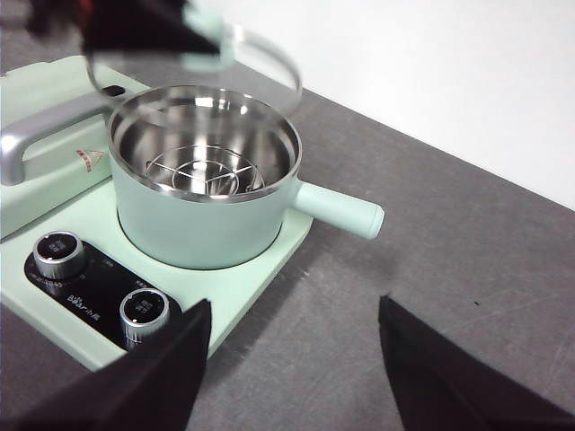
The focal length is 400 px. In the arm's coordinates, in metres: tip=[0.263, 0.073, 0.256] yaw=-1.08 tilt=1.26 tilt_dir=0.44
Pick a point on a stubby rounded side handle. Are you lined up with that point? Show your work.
Stubby rounded side handle: at (356, 215)
Spot straight below the gripper: below the picture
Gap right in the picture: about 0.071 m
Gap up in the picture: about 0.186 m
Picture right, in the arm's axes = (cos(yaw), sin(yaw)) = (cos(-1.08), sin(-1.08)) = (0.471, -0.882)
Picture up, in the arm's axes = (-sin(yaw), cos(yaw)) = (0.882, 0.471)
Move = gap right * picture right + gap up * picture up = 0.071 * (0.471, -0.882) + 0.186 * (0.882, 0.471) = (0.197, 0.025) m
Target = tip + move = (0.263, 0.073) + (0.197, 0.025) = (0.460, 0.098) m
Distance to move = sqrt(0.197^2 + 0.025^2) = 0.199 m
Lined up (within 0.02 m)? 0.199 >= 0.02, so no
